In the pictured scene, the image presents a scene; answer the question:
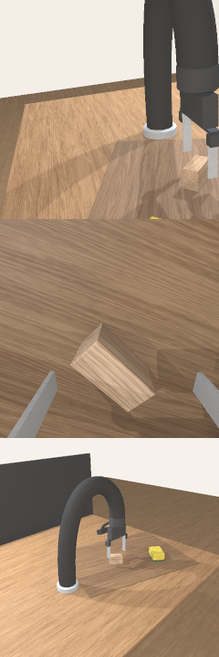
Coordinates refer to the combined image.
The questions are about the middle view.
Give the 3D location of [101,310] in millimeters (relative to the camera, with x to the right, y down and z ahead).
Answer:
(-7, -17, 135)

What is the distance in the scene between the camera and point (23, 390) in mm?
175

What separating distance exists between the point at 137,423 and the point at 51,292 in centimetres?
18.8

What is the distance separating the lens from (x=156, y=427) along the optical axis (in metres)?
0.186

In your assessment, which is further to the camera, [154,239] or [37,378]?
[37,378]

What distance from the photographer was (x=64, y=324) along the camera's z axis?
142 mm

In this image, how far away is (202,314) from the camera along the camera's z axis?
0.433 ft

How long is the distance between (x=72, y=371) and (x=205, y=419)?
0.175 metres

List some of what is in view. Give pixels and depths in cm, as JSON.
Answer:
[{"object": "block", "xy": [114, 368], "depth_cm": 10.7}]

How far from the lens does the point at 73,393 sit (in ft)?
0.567

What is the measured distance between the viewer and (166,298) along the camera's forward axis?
129 mm

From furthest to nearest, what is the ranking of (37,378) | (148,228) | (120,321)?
1. (37,378)
2. (120,321)
3. (148,228)

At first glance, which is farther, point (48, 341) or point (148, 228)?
point (48, 341)

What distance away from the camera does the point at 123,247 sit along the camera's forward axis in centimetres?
11.6

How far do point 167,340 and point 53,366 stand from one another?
12.7 cm

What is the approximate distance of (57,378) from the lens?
16.6cm

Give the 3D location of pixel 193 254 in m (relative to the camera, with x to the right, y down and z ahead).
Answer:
(0.068, -0.060, 0.115)

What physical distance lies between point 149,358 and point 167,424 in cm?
10.2
